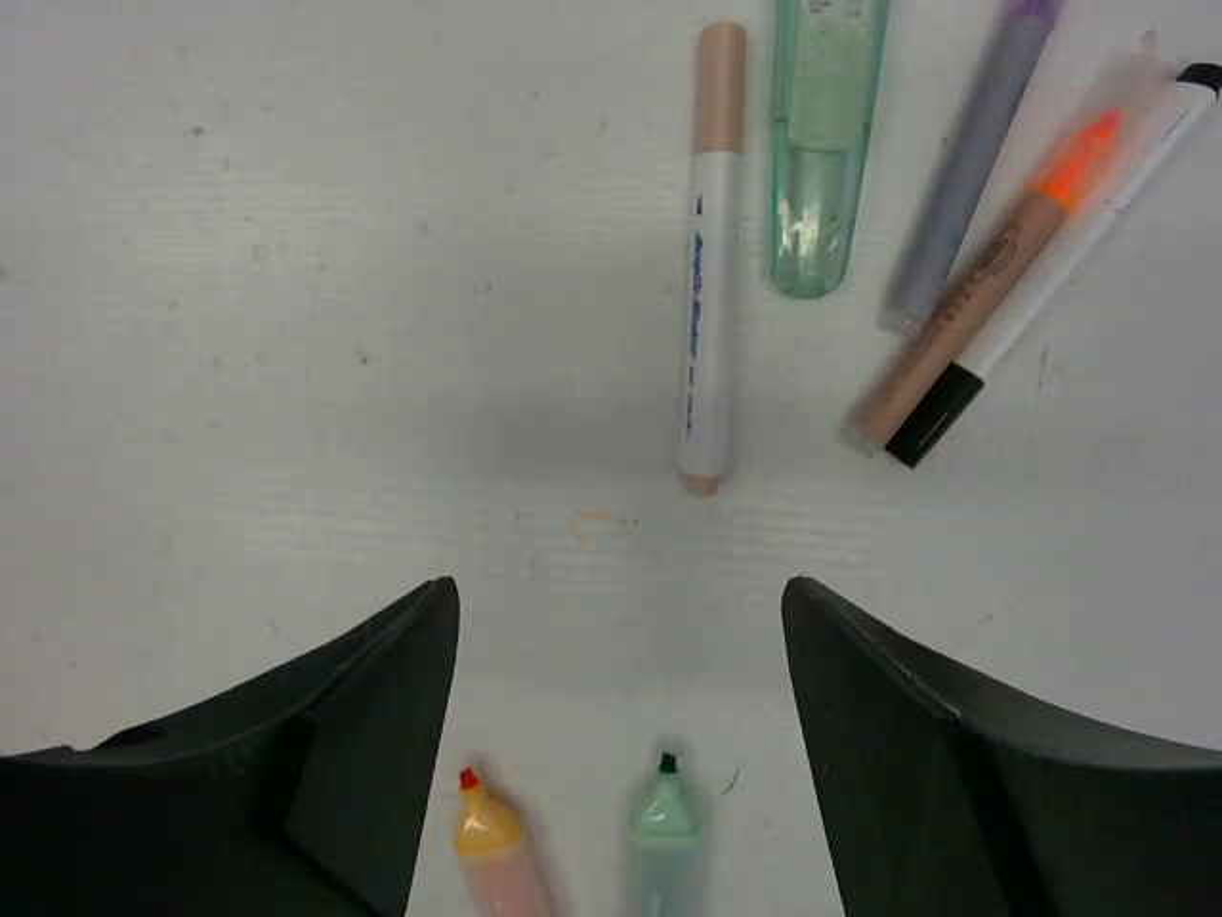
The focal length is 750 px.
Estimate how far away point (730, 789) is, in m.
0.253
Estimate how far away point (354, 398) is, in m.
0.225
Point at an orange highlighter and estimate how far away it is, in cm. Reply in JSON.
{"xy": [489, 831], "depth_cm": 24.6}
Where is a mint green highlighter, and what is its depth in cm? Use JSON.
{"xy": [829, 39], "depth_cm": 18.9}
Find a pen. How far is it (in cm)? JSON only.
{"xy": [1186, 104], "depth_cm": 19.3}
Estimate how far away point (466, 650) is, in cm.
24.4
